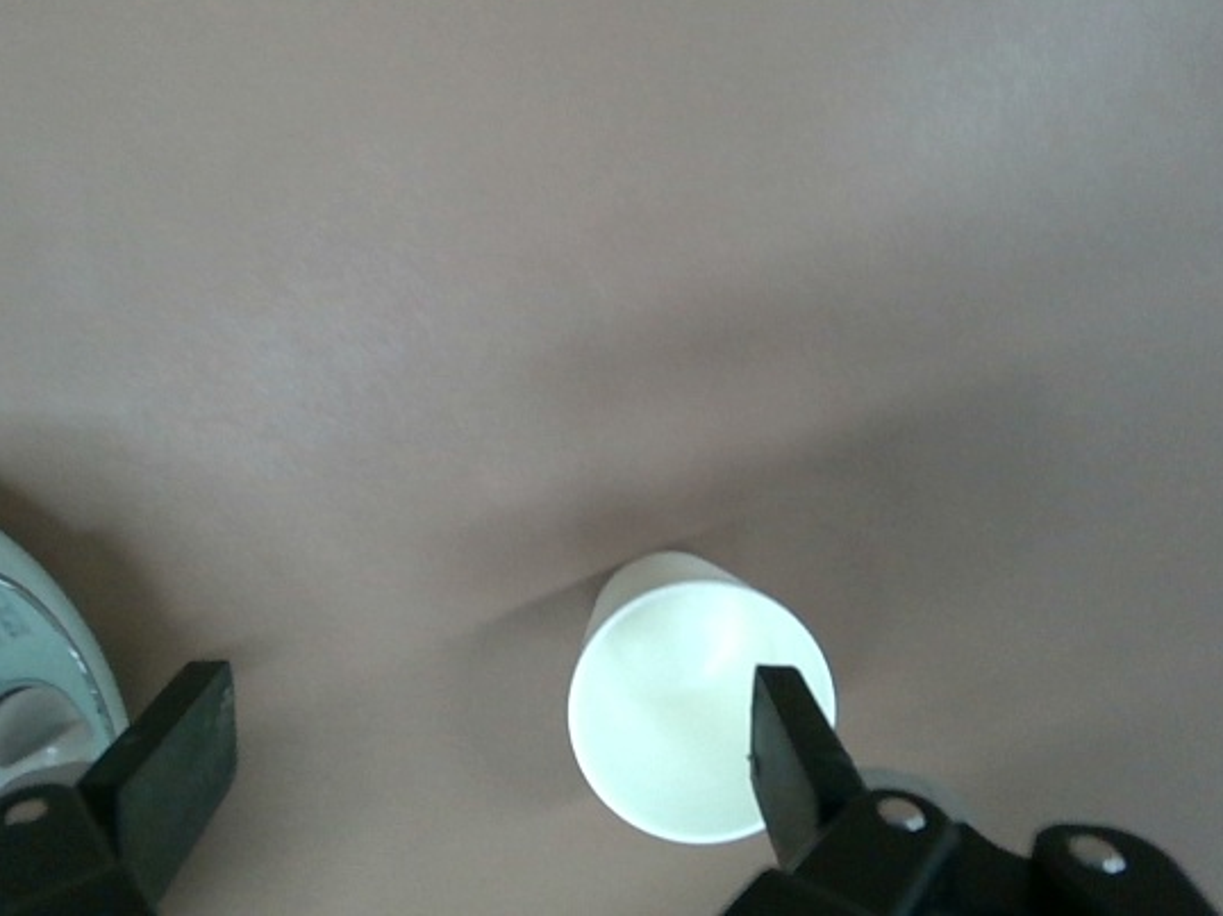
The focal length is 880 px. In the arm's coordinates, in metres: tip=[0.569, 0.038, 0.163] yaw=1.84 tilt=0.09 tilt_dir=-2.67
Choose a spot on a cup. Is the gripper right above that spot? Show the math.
Cup: pixel (680, 633)
Going straight down, the gripper lands at: (531, 543)
Error right in the image ≈ 0.056 m
Error up in the image ≈ -0.035 m
Image right, in the arm's axes = (cos(yaw), sin(yaw)) = (cos(1.84), sin(1.84)) = (-0.266, 0.964)
Image up, in the arm's axes = (-sin(yaw), cos(yaw)) = (-0.964, -0.266)
Move = error right × image right + error up × image up = 0.056 × (-0.266, 0.964) + (-0.035) × (-0.964, -0.266) = (0.019, 0.063) m
Goal = tip + move = (0.569, 0.038) + (0.019, 0.063) = (0.588, 0.101) m
Length of the move = √(0.019² + 0.063²) = 0.066 m
Lined up (within 0.02 m)? 0.066 ≥ 0.02, so no
